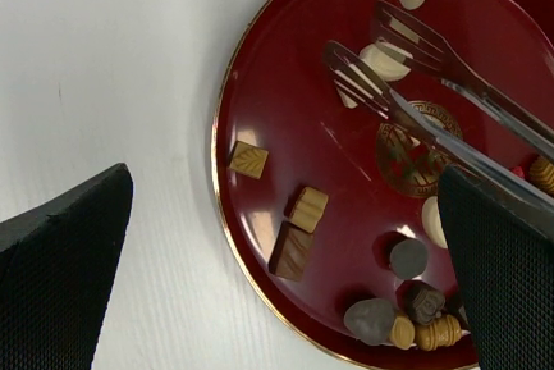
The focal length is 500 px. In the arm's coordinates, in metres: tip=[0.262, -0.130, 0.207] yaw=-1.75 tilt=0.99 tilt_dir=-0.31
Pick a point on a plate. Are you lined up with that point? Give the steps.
Plate: at (500, 18)
Spot straight below the gripper: (230, 174)
Gap right in the image ~ 0.204 m
Gap up in the image ~ 0.117 m
Image right, in the arm's axes = (cos(yaw), sin(yaw)) = (cos(-1.75), sin(-1.75)) = (-0.178, -0.984)
Image up, in the arm's axes = (-sin(yaw), cos(yaw)) = (0.984, -0.178)
Move = gap right * image right + gap up * image up = 0.204 * (-0.178, -0.984) + 0.117 * (0.984, -0.178) = (0.079, -0.222) m
Target = tip + move = (0.262, -0.130) + (0.079, -0.222) = (0.341, -0.352) m
Length of the move = sqrt(0.079**2 + (-0.222)**2) = 0.236 m
Lined up (within 0.02 m)? 0.236 >= 0.02, so no
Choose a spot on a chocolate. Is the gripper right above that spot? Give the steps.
Chocolate: at (289, 256)
Spot straight below the gripper: (230, 174)
Gap right in the image ~ 0.038 m
Gap up in the image ~ -0.053 m
Image right, in the arm's axes = (cos(yaw), sin(yaw)) = (cos(-1.75), sin(-1.75)) = (-0.178, -0.984)
Image up, in the arm's axes = (-sin(yaw), cos(yaw)) = (0.984, -0.178)
Move = gap right * image right + gap up * image up = 0.038 * (-0.178, -0.984) + (-0.053) * (0.984, -0.178) = (-0.059, -0.028) m
Target = tip + move = (0.262, -0.130) + (-0.059, -0.028) = (0.203, -0.158) m
Length of the move = sqrt((-0.059)**2 + (-0.028)**2) = 0.065 m
Lined up (within 0.02 m)? 0.065 >= 0.02, so no
